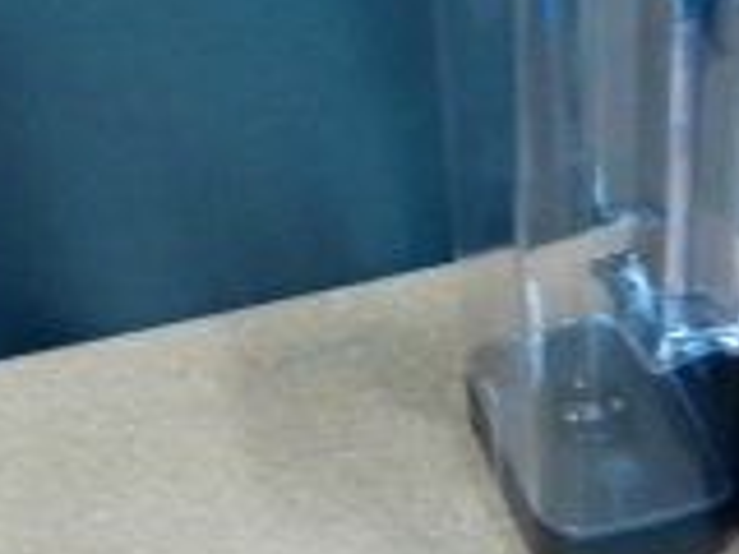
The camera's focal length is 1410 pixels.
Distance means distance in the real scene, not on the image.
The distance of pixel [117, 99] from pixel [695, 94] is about 323 millimeters.
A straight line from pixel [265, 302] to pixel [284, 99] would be 108 millimeters long.
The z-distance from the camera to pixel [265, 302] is 686 millimeters.
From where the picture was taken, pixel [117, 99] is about 613 millimeters away.
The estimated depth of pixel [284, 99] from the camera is 629 millimeters.
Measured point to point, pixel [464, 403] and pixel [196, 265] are 148 millimeters apart.
